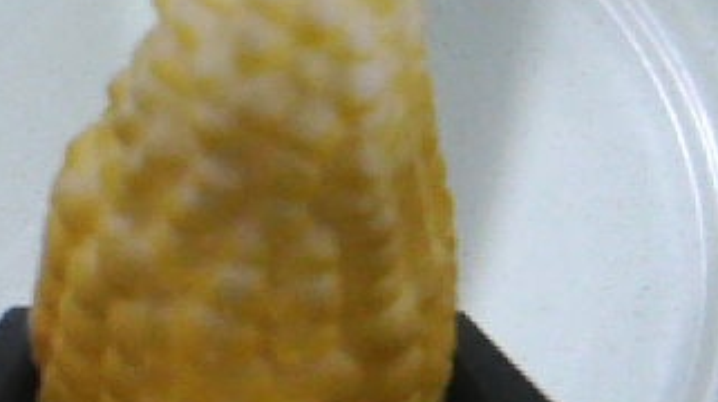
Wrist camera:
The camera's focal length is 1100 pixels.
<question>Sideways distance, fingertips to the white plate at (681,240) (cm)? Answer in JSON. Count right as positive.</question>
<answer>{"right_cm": 7}</answer>
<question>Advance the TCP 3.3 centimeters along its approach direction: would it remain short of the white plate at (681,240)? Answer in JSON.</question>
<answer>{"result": true}</answer>
